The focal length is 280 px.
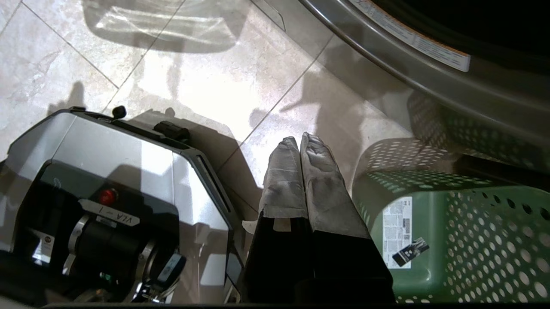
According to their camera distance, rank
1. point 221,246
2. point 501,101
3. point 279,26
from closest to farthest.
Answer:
1. point 501,101
2. point 221,246
3. point 279,26

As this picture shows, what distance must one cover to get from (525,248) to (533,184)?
13.7cm

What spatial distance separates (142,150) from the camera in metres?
0.46

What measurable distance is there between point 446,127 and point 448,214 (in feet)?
0.95

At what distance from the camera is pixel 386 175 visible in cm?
56.0

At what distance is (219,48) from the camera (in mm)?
684

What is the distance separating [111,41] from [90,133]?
1.207ft

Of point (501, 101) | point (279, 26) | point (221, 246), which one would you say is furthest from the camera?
point (279, 26)

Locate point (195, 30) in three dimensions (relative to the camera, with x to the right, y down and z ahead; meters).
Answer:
(-0.200, -0.308, 0.686)

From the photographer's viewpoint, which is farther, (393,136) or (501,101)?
(393,136)

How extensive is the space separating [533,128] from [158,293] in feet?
1.90

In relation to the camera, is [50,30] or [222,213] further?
[50,30]

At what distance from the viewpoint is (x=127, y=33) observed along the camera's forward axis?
70.3 cm

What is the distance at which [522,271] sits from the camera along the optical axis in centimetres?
44.4

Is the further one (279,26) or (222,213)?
(279,26)

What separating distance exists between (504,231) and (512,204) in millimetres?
53

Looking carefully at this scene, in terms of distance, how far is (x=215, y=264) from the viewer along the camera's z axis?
459 millimetres

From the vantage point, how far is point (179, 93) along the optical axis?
27.73 inches

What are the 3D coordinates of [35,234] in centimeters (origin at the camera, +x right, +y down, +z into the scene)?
(-44.6, 14.9, 50.9)

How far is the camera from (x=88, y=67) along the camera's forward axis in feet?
2.36

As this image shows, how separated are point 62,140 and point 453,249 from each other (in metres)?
0.82

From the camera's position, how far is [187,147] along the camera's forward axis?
488mm

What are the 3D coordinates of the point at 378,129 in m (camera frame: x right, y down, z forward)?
(0.247, -0.060, 0.668)
